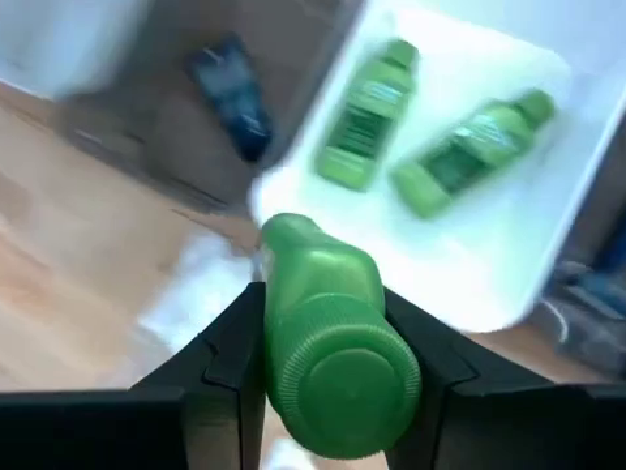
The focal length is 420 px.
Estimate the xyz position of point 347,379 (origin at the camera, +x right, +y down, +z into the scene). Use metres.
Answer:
(0.006, 0.024, 0.070)

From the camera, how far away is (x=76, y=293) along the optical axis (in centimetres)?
31.7

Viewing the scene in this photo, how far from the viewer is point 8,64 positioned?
1.103 ft

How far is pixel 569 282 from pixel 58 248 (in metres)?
0.36

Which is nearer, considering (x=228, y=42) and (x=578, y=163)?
(x=578, y=163)

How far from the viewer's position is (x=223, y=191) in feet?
1.01

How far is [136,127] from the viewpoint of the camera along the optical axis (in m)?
0.31

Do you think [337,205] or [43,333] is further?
[43,333]

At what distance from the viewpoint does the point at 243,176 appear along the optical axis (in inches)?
12.03

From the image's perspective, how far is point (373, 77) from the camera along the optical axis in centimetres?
27.1

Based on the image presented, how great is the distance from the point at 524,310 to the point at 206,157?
0.23 metres

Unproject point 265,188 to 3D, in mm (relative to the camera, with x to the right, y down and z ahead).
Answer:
(-25, -24, 223)

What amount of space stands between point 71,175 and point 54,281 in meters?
0.09

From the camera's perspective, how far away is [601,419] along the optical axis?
0.138ft

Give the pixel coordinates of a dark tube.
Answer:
(231, 95)

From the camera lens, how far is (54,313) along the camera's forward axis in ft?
1.04

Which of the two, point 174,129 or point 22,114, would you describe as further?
point 22,114

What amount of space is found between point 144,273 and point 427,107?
0.23 m
